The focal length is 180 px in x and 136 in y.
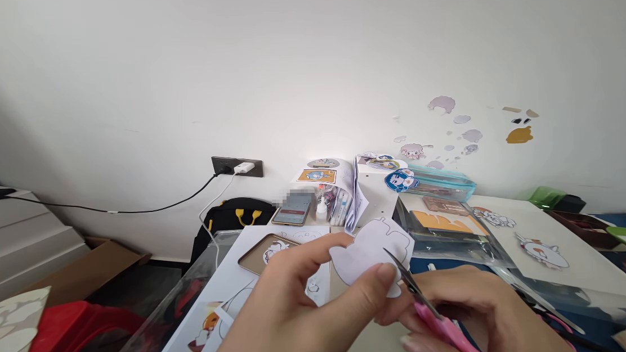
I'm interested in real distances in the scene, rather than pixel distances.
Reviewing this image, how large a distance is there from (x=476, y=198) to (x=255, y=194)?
77.1cm

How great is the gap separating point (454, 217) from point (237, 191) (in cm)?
71.3

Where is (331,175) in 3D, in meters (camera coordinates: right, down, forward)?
(0.045, -0.002, 0.434)

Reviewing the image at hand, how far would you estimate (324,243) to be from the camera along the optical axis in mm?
116

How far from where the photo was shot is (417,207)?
1.445ft

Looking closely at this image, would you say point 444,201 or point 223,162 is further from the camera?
point 223,162

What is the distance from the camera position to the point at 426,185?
48.5 centimetres

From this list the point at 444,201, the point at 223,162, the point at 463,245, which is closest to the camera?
the point at 463,245

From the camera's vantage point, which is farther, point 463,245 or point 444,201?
point 444,201

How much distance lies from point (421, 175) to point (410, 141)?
141 mm

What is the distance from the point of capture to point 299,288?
101 mm

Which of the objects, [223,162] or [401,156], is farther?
[223,162]

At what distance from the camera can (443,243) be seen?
0.36 m

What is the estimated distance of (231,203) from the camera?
2.465 feet

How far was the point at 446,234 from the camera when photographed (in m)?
0.37

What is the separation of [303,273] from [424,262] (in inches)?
15.41

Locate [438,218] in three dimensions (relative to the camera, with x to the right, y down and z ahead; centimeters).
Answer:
(29.7, 13.4, 40.6)

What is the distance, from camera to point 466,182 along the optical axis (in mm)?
474

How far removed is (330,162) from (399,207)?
251 millimetres

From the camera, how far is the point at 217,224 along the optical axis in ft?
2.36

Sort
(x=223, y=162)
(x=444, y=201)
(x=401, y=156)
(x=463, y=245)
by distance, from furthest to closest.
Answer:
(x=223, y=162)
(x=401, y=156)
(x=444, y=201)
(x=463, y=245)

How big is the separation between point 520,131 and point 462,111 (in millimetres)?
197

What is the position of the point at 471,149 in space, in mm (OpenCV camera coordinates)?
(483, -108, 491)
